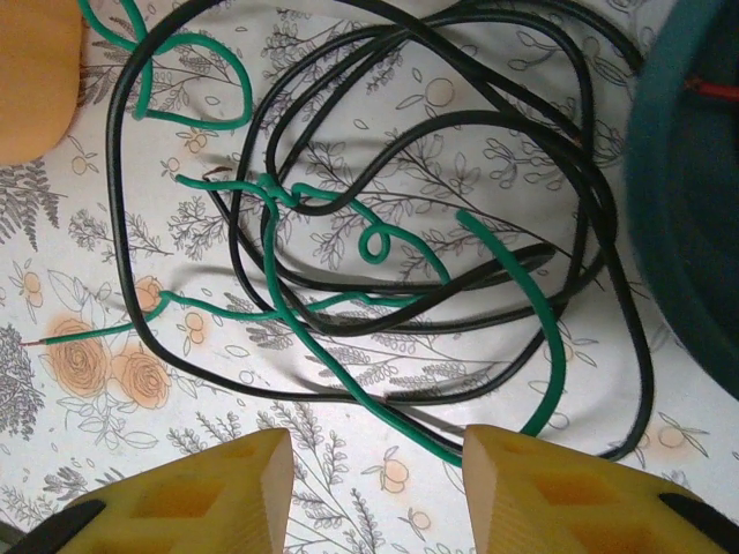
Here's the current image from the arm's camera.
From the lens, the green knot at (268, 185) is about 6.4 inches away.
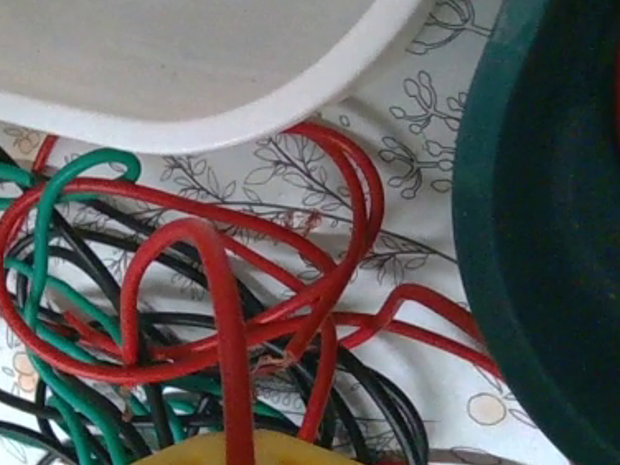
From the lens, pixel (251, 267) is about 6.9 inches away.
